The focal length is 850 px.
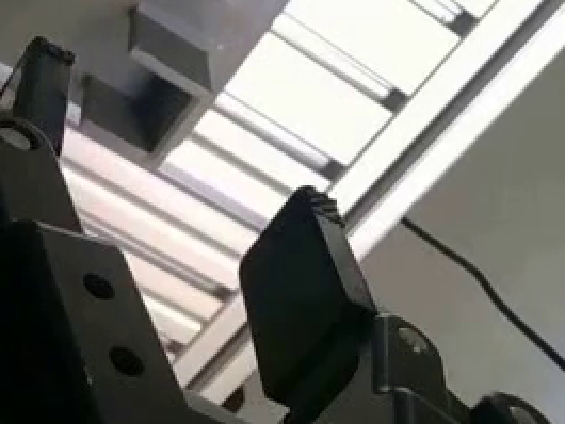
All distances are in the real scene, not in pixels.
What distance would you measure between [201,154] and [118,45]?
63mm

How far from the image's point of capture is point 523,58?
350 millimetres

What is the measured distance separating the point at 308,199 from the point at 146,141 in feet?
0.552

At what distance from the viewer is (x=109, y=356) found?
77mm

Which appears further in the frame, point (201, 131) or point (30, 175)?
point (201, 131)

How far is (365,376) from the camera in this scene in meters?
0.117

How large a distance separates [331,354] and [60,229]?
0.055 m

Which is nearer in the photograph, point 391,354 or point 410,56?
point 391,354

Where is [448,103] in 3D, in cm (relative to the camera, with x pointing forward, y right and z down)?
(36.5, 6.8, -4.6)

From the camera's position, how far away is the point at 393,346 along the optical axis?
0.120m

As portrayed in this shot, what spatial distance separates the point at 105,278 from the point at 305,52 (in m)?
0.263

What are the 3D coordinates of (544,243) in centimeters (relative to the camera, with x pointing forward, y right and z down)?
(72.5, 20.8, 2.5)

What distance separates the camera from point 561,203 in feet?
2.300

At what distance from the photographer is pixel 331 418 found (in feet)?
0.378

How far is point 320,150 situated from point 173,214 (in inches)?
2.74

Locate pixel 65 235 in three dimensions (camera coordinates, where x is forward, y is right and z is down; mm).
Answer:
(89, -24, 3)

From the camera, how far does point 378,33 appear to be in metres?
0.337

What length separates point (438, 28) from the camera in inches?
13.38

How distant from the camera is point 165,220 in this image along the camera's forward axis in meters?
0.371

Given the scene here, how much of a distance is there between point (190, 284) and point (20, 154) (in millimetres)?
294
